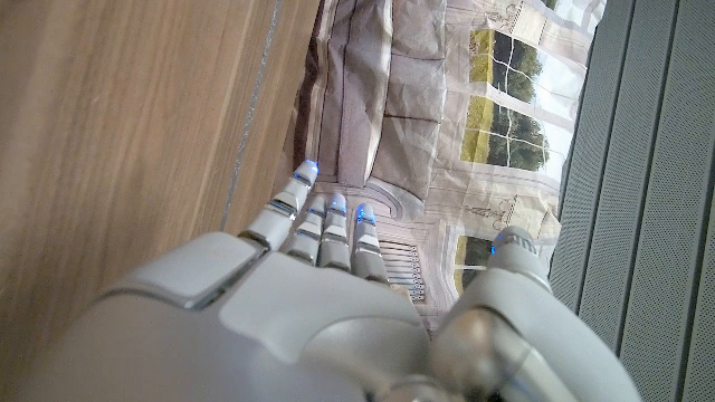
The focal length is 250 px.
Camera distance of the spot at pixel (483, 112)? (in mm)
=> about 625 mm
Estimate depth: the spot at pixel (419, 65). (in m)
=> about 0.665 m
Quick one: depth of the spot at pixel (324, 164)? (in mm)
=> about 599 mm
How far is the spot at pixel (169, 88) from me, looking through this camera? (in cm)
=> about 20.0 cm
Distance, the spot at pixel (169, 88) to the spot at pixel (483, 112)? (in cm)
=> about 63.9 cm
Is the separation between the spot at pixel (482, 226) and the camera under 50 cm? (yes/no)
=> no
